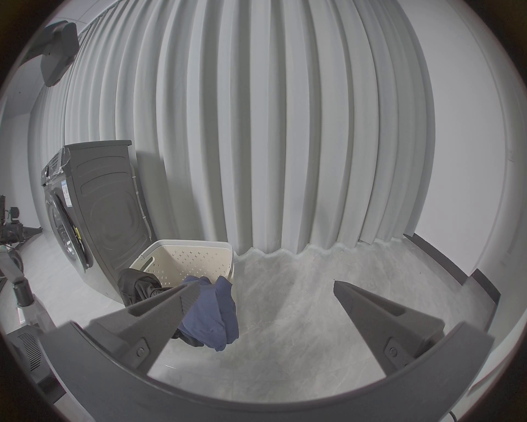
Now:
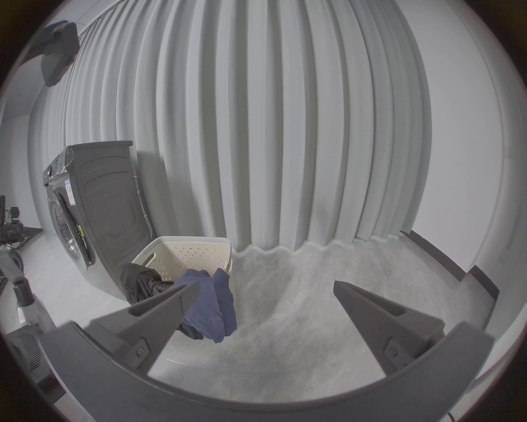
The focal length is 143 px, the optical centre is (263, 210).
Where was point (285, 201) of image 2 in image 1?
[288, 203]
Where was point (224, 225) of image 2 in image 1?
[225, 227]
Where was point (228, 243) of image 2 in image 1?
[230, 247]
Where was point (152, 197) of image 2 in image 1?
[152, 198]
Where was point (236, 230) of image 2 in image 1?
[238, 232]
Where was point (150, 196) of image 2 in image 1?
[149, 197]
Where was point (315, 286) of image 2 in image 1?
[318, 291]
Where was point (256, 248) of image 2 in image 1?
[258, 251]
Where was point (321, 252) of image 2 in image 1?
[324, 256]
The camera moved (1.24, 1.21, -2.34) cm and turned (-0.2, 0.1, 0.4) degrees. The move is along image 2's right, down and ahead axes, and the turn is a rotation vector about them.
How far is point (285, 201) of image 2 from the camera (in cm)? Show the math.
In image 1: (288, 203)
Lens distortion: small
Corrected for the turn = (288, 203) rotated by (0.2, -0.1, -0.4) degrees = (288, 202)
Parallax in x = 288 - 285 = 3 px, too small to triangulate
Depth ≈ 92.2 cm
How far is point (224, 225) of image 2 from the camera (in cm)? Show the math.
In image 1: (225, 227)
Lens distortion: small
Corrected for the turn = (225, 227) rotated by (0.2, -0.1, -0.4) degrees = (225, 227)
Parallax in y = 227 - 225 = 2 px, too small to triangulate
Depth ≈ 99.5 cm
